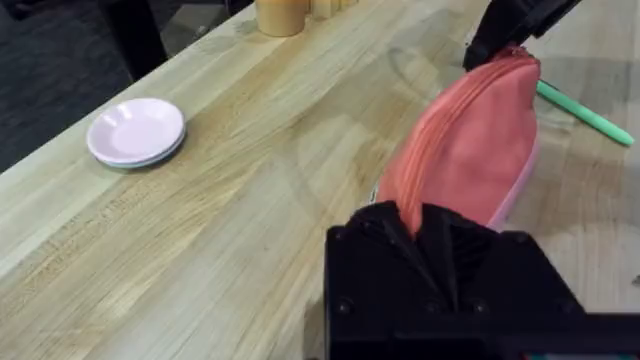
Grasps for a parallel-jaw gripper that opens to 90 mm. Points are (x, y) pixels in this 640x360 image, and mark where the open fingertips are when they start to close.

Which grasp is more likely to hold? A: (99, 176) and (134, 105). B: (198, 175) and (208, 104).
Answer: A

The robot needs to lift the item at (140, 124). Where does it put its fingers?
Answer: [[90, 160], [190, 121]]

